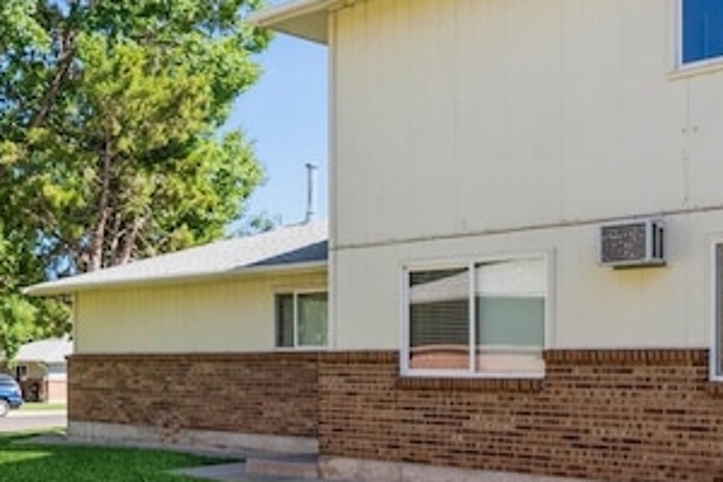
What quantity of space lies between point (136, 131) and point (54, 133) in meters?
1.84

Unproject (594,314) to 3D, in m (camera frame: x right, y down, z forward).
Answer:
(2.15, 0.69, 10.98)

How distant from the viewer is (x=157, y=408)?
1962 cm

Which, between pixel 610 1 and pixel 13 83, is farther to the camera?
pixel 13 83

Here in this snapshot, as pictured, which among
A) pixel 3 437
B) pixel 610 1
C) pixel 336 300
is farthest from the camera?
pixel 3 437

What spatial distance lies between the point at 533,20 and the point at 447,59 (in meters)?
1.11

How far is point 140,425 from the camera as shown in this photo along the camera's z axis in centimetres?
1990

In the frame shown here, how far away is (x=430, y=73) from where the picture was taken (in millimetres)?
12518

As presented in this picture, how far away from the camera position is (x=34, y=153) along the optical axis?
2359cm

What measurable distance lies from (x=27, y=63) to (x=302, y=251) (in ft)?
26.9

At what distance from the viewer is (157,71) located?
960 inches

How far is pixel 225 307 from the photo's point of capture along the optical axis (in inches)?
731

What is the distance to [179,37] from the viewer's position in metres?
24.3

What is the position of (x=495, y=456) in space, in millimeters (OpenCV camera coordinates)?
(1328, 2162, 11714)

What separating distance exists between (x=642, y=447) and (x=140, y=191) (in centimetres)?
1921

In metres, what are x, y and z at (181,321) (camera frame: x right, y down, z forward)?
(-3.04, 1.36, 19.35)

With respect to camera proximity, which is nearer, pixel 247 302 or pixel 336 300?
pixel 336 300

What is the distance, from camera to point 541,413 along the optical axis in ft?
37.3

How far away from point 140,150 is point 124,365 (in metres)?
6.85

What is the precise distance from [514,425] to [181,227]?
66.0 ft

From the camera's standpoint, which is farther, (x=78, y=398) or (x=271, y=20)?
(x=78, y=398)

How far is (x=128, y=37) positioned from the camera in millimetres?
22802

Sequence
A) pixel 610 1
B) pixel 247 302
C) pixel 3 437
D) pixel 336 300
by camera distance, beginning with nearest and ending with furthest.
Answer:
1. pixel 610 1
2. pixel 336 300
3. pixel 247 302
4. pixel 3 437
